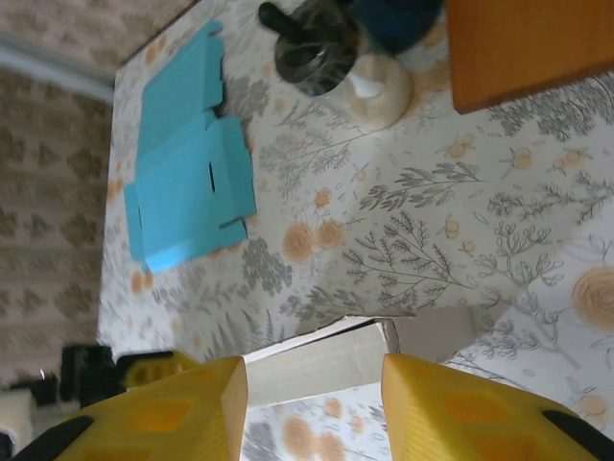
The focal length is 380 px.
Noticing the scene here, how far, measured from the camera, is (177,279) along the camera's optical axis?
0.537 meters

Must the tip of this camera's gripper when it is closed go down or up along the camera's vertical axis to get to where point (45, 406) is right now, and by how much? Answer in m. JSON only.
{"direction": "down", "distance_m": 0.058}

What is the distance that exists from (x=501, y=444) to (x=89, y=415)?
6.9 cm

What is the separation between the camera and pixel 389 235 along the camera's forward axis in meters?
0.326

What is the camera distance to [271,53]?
1.484 ft

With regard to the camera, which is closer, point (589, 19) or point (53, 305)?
point (589, 19)

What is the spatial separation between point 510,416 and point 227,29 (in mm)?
570

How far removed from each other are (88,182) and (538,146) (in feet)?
2.685

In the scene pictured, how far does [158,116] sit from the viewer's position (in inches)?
22.91

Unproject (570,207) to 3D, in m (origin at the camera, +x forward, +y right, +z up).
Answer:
(0.243, 0.171, 0.015)

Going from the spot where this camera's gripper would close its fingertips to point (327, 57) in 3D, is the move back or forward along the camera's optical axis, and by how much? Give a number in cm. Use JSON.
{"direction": "forward", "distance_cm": 15.4}

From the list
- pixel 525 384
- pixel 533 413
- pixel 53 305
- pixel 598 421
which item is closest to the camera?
pixel 533 413

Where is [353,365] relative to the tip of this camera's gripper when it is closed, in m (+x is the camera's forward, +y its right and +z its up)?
(0.088, 0.020, -0.030)

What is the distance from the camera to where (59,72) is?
2.423 feet

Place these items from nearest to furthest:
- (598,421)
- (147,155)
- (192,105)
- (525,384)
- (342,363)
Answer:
(342,363), (598,421), (525,384), (192,105), (147,155)

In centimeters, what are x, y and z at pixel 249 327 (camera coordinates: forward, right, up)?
(42.9, -6.9, -11.2)

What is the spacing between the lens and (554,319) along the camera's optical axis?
242 millimetres

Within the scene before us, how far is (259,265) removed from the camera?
428 millimetres

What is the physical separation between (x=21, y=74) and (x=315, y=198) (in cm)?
70.0

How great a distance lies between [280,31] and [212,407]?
0.242 meters

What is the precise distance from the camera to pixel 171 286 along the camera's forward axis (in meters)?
0.547

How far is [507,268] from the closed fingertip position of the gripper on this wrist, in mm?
219

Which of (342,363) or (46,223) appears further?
(46,223)

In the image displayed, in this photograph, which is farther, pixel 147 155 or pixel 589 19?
pixel 147 155

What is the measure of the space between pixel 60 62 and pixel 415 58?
2.416 feet

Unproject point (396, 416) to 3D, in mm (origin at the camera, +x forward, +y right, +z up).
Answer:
(80, 19, -40)

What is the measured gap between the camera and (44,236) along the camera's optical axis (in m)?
0.714
